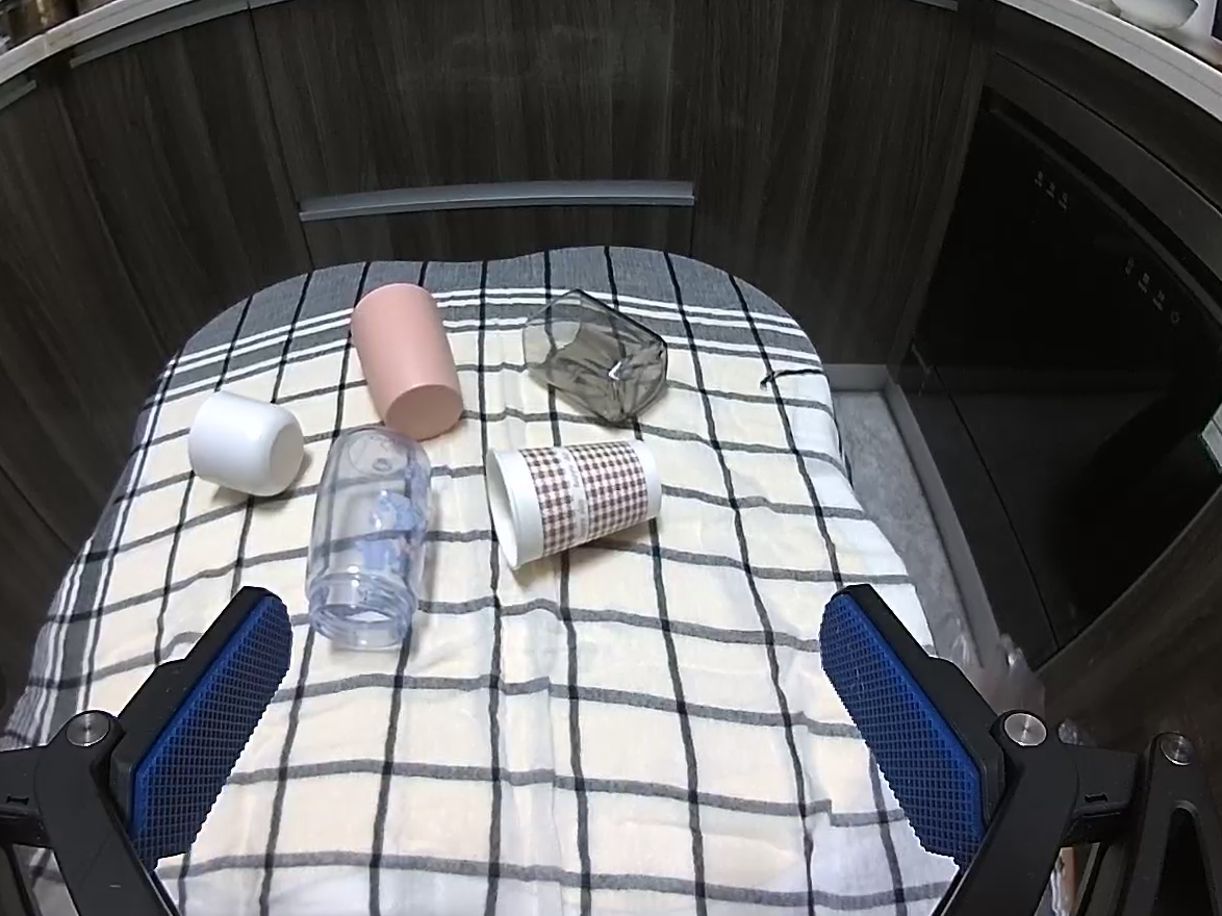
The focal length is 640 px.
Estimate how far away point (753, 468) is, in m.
0.423
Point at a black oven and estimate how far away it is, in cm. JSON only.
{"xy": [1068, 254], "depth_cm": 53.2}
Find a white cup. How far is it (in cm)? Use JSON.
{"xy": [242, 441], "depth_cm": 38.4}
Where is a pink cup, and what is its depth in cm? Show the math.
Location: (398, 329)
Endpoints: (366, 375), (450, 348)
Size in the image = √((450 - 366)² + (375 - 348)²) = 88 px
Physical size ≈ 6.3 cm
Distance from the camera = focal length · physical size / size in the image = 640 · 6.3 / 88 = 45.8 cm
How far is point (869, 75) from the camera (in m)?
0.697
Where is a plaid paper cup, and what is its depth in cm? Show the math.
Location: (554, 499)
Endpoints: (569, 445), (580, 543)
Size in the image = √((580 - 569)² + (543 - 445)²) = 99 px
Physical size ≈ 5.6 cm
Distance from the camera = focal length · physical size / size in the image = 640 · 5.6 / 99 = 36.2 cm
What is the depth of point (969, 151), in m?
0.710
